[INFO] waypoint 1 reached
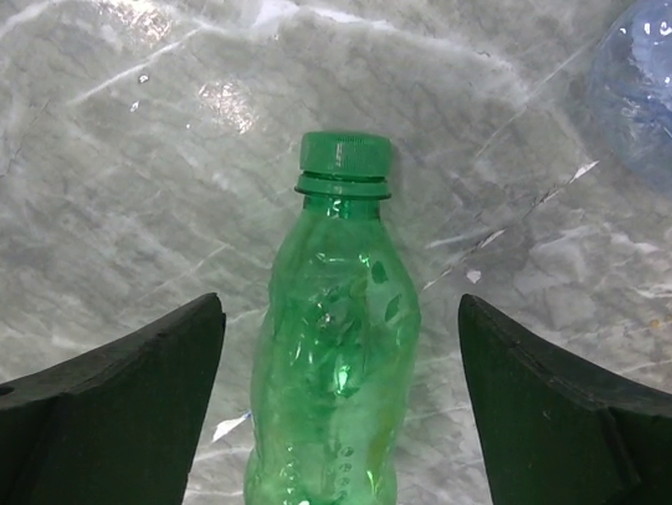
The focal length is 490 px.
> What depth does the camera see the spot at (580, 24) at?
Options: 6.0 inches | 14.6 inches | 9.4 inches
6.0 inches
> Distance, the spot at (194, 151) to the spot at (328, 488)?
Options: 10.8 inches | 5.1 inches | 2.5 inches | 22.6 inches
5.1 inches
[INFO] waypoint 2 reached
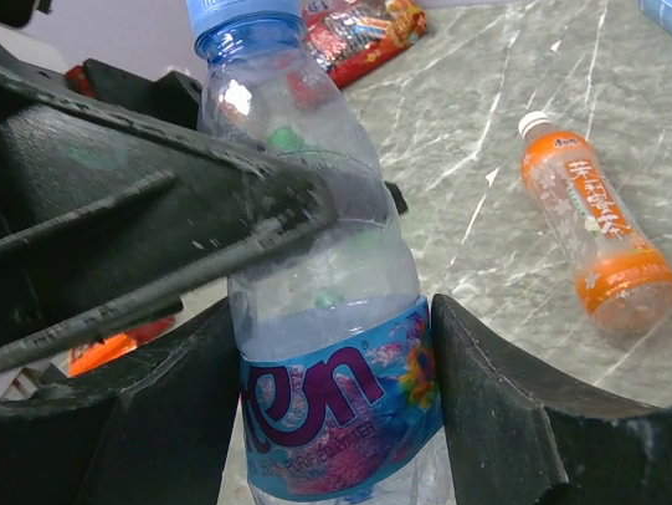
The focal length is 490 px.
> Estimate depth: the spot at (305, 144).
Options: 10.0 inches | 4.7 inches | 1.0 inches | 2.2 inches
4.7 inches
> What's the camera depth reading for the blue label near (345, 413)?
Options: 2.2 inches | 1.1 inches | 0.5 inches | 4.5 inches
4.5 inches
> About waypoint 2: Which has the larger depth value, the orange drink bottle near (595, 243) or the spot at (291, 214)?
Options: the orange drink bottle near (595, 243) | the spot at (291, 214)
the orange drink bottle near (595, 243)
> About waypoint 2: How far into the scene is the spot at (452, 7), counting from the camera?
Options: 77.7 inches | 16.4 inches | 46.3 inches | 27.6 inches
27.6 inches
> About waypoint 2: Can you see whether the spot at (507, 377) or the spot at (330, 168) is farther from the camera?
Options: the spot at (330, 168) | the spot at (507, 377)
the spot at (330, 168)
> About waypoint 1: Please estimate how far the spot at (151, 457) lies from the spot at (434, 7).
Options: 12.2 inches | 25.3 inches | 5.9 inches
5.9 inches
